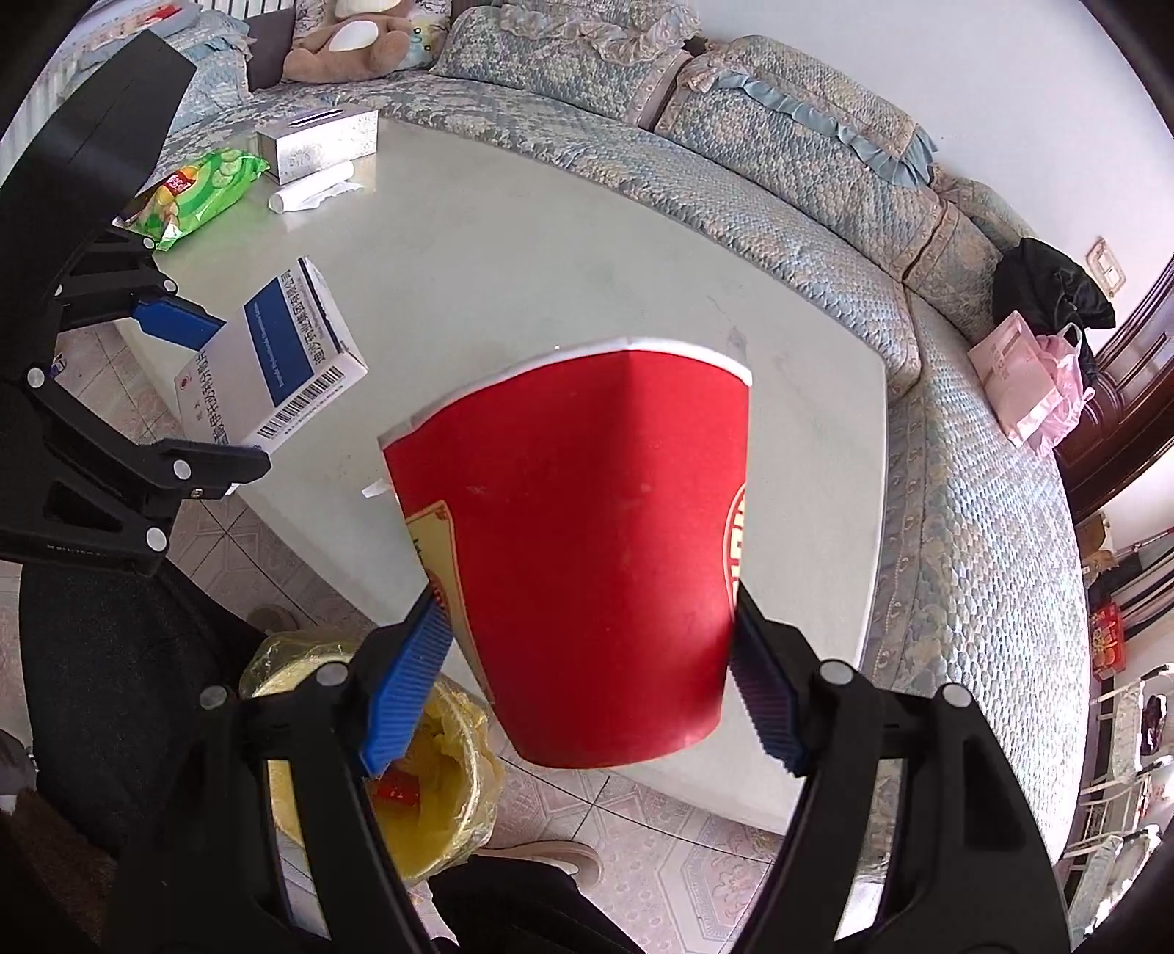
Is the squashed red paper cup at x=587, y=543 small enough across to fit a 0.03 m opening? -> no
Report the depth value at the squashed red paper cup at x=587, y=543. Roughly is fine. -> approximately 0.09 m
